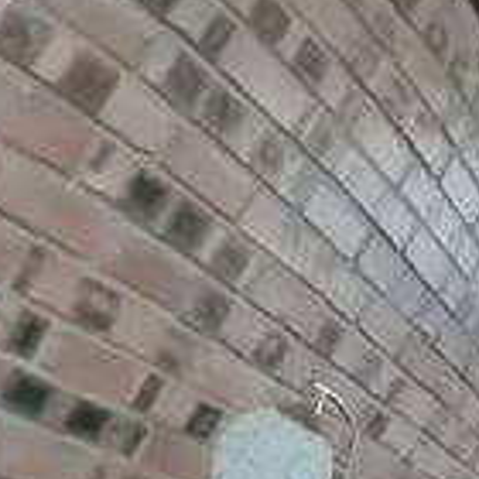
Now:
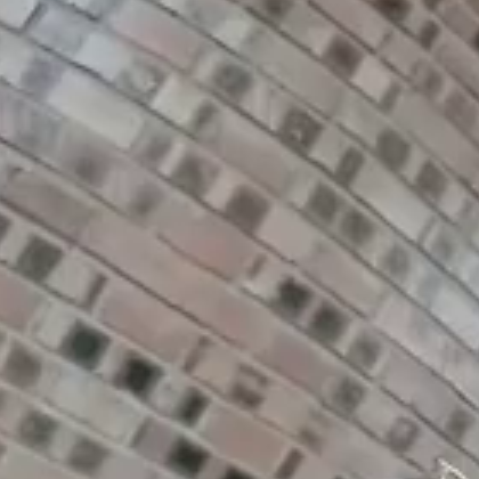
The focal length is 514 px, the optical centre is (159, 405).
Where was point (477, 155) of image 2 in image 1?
[364, 37]
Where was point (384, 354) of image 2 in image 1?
[252, 262]
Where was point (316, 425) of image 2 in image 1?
[176, 346]
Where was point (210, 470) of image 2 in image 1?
[56, 406]
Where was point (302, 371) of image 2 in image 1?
[158, 284]
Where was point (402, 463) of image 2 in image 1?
[270, 382]
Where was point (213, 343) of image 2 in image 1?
[50, 254]
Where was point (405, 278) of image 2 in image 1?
[277, 175]
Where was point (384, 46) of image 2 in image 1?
out of view
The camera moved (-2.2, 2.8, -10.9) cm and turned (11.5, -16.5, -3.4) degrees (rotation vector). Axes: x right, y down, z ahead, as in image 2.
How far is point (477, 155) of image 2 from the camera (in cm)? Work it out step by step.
Same point in image 1: (364, 37)
Lens distortion: too large to triangulate
Depth by eye ≈ 61.5 cm
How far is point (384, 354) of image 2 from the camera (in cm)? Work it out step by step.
Same point in image 1: (252, 262)
Lens distortion: too large to triangulate
Depth by eye ≈ 66.4 cm
